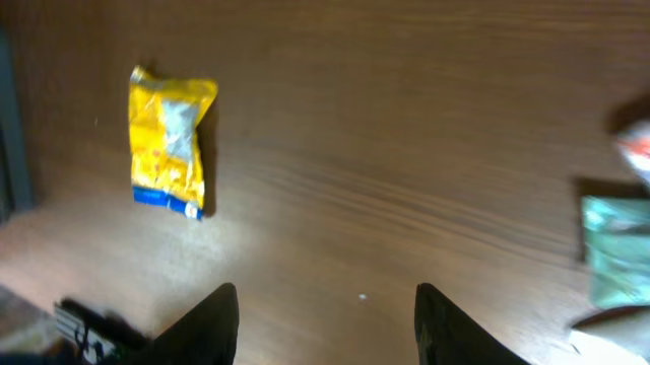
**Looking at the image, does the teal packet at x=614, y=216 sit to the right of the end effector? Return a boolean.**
True

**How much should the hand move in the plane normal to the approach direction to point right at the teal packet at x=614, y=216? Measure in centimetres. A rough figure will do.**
Right: 20 cm; down: 4 cm.

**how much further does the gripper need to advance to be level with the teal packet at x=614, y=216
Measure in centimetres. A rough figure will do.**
12 cm.

